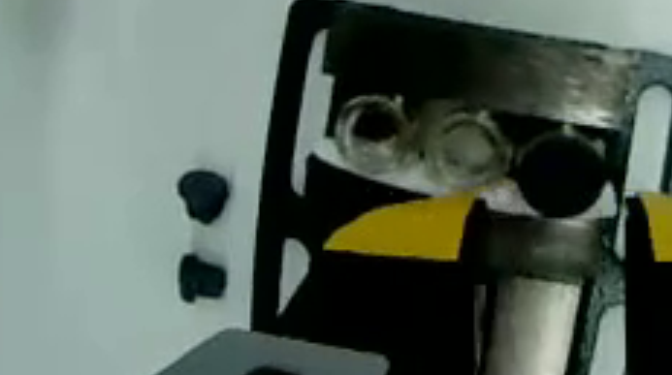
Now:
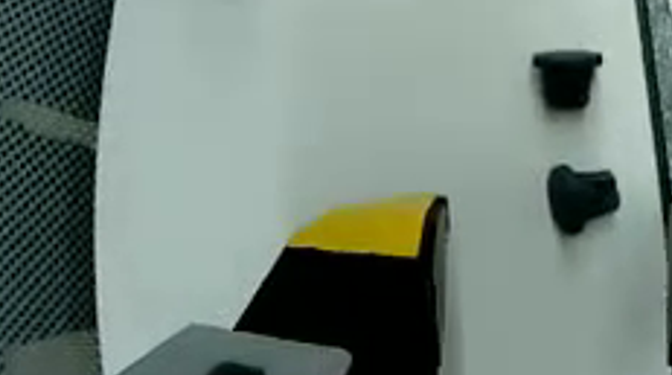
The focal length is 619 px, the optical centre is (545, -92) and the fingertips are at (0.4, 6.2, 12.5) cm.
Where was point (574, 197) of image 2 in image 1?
[185, 284]
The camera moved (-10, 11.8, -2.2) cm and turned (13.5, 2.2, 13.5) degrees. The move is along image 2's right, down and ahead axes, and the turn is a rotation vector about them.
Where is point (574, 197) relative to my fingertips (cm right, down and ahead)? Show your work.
In image 1: (185, 284)
Lens distortion: too large to triangulate
Depth ~ 14.0 cm
Right of the camera ~ 0.7 cm
Down from the camera ~ 7.1 cm
From the fingertips = (right, down, depth) - fingertips = (0.7, 7.1, 14.0) - (0.4, 6.2, 12.5) = (0.3, 0.9, 1.5) cm
Between the fingers? maybe
